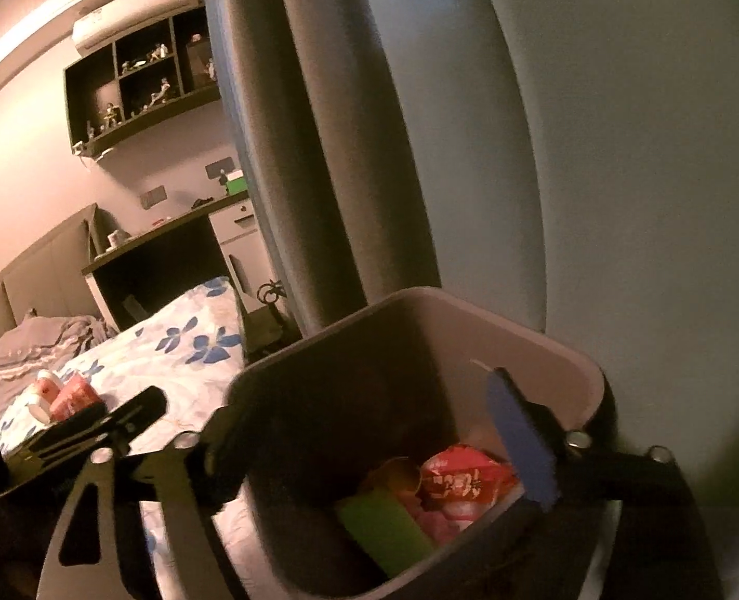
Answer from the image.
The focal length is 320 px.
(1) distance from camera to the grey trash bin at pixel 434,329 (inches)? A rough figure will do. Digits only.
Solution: 13
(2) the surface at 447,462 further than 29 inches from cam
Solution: nope
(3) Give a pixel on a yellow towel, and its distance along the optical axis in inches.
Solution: no yellow towel visible
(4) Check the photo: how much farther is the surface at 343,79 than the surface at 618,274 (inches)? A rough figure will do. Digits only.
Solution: 4
